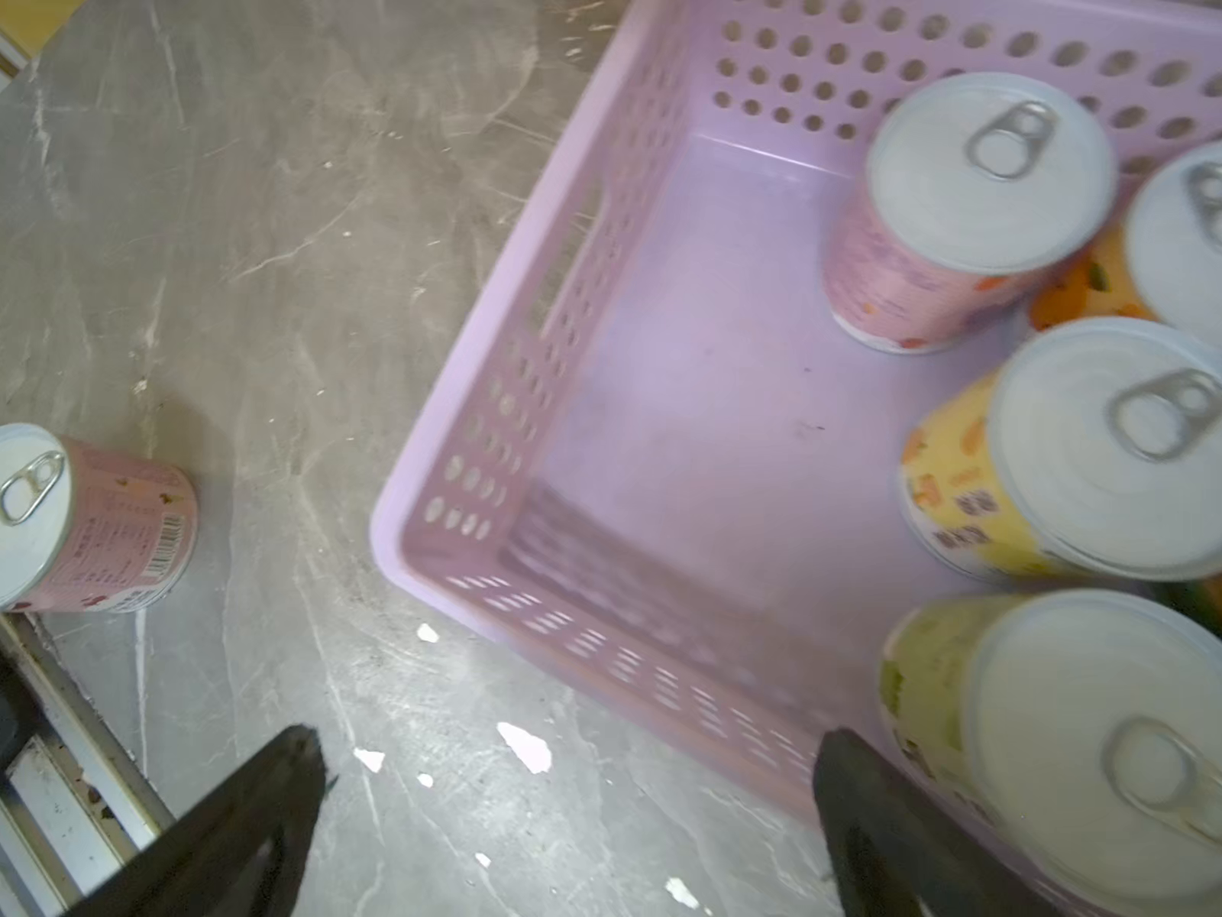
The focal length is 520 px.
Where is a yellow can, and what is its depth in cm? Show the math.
Location: (1101, 460)
Edges: (1087, 321), (1087, 575)
Span in the image = 575 − 321 = 254 px
Real span ≈ 7.6 cm
Distance from the camera = focal length × real span / span in the image = 520 × 7.6 / 254 = 15.6 cm
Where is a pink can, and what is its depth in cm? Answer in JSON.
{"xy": [57, 523], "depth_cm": 21.2}
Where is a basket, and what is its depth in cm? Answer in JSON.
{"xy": [638, 507], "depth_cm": 23.5}
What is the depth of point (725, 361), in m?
0.244
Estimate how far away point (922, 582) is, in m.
0.209
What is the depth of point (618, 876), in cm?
20.4
